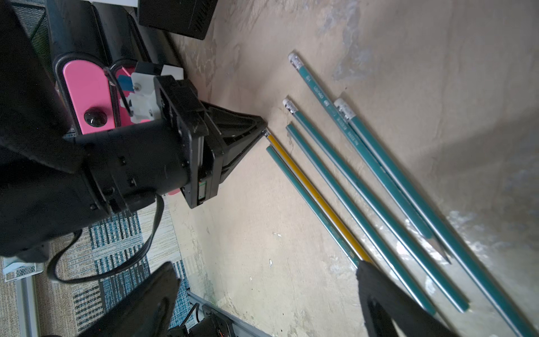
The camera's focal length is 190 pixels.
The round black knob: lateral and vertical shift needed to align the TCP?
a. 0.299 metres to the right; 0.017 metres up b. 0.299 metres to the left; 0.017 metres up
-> b. 0.299 metres to the left; 0.017 metres up
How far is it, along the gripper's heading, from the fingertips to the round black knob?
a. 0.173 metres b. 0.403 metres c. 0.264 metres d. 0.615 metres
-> c. 0.264 metres
